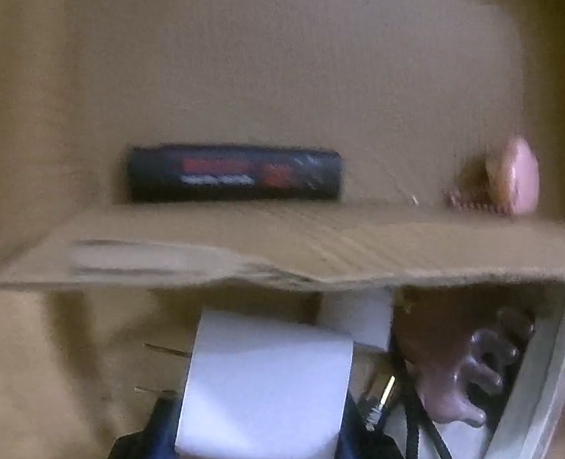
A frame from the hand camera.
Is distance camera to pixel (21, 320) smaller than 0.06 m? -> Nope
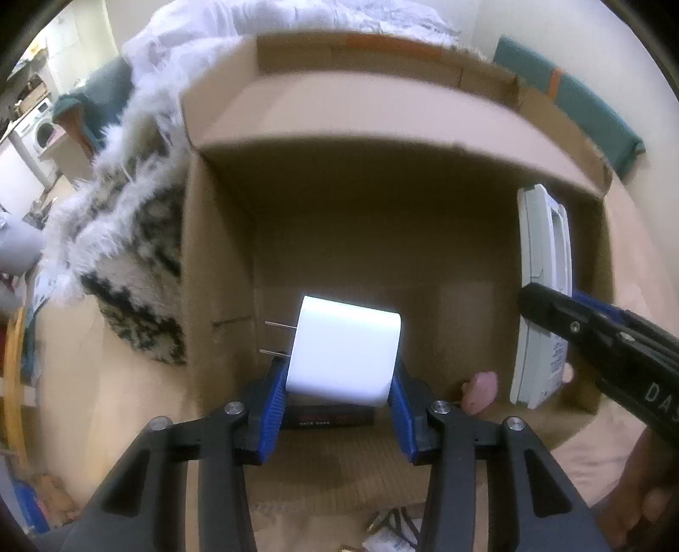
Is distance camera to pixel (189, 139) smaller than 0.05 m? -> Nope
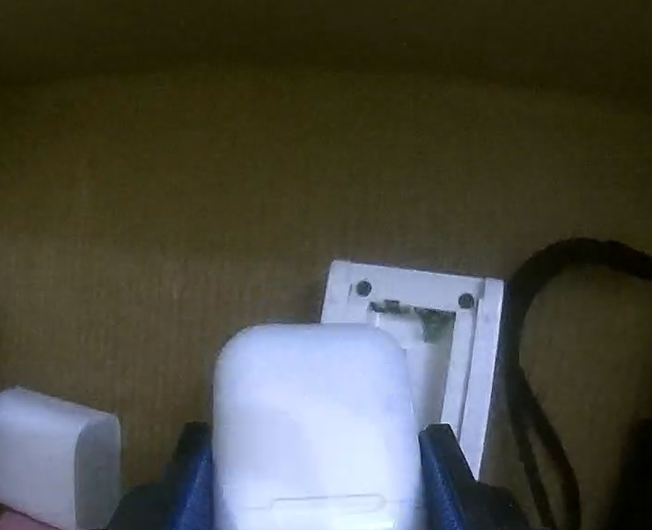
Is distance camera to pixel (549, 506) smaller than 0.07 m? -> Nope
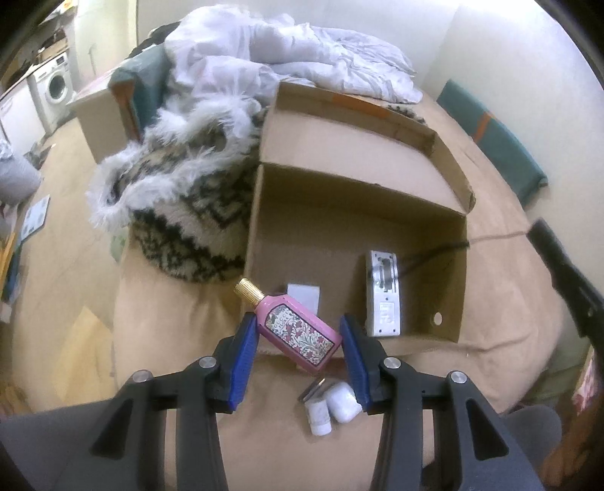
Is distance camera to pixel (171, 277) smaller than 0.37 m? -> Yep
